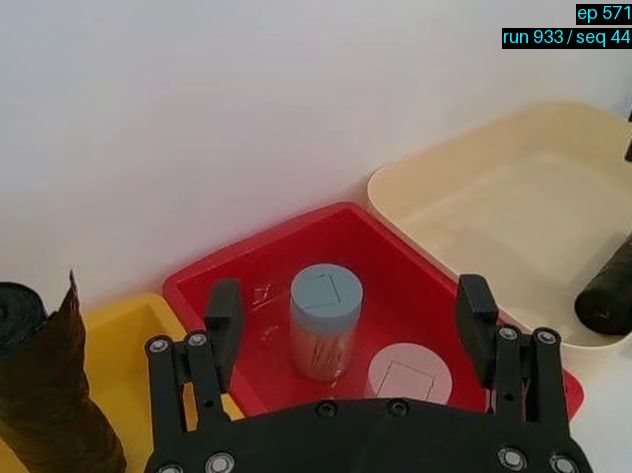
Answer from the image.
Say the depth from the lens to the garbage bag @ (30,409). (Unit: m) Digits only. 0.233
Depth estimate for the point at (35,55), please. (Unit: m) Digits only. 0.253
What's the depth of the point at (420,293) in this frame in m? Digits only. 0.385
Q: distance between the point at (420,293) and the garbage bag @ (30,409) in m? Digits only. 0.261
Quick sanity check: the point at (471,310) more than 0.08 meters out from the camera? yes
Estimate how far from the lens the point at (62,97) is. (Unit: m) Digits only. 0.271
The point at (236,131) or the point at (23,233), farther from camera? point at (236,131)
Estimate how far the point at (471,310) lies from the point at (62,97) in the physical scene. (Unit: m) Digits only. 0.236
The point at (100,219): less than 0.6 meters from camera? yes
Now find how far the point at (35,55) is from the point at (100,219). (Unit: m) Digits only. 0.107
